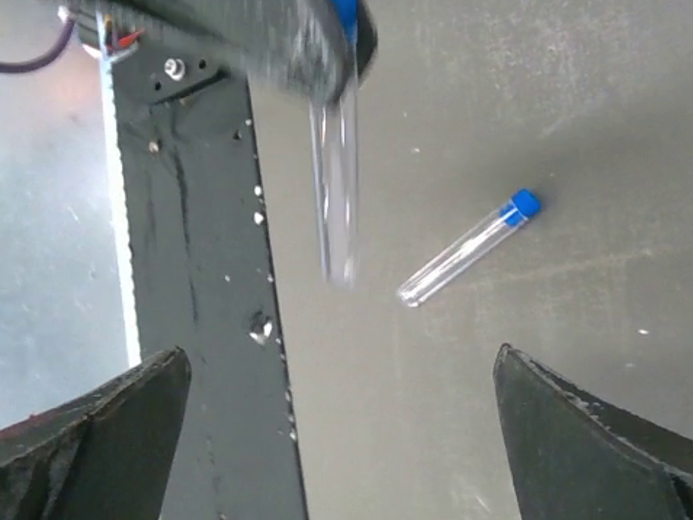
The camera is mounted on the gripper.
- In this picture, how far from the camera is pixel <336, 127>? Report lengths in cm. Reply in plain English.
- It's roughly 13.8 centimeters from the lens.
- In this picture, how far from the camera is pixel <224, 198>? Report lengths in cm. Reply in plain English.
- It's roughly 36.4 centimeters from the lens.
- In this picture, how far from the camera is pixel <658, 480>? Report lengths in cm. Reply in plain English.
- It's roughly 7.0 centimeters from the lens.
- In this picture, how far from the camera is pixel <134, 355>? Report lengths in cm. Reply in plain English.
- It's roughly 39.2 centimeters from the lens.
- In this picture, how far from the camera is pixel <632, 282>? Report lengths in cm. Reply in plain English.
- It's roughly 24.9 centimeters from the lens.
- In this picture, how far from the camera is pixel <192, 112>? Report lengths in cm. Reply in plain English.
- It's roughly 38.2 centimeters from the lens.
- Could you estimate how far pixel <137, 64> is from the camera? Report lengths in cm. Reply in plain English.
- The camera is 40.6 centimeters from pixel <137, 64>.
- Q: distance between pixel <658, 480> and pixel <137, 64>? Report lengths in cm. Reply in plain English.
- Somewhere around 41.8 centimeters.
